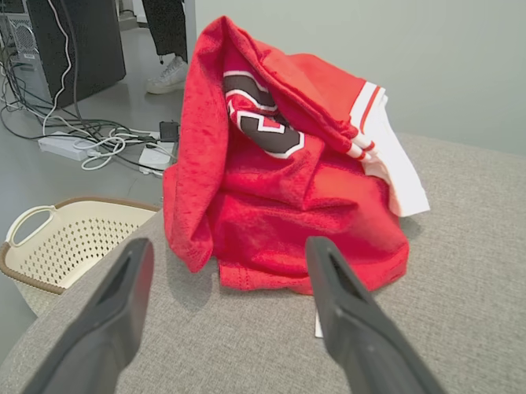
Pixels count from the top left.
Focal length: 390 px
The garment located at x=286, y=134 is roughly 5.9 inches across.
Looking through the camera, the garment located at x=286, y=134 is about 9.3 inches away.
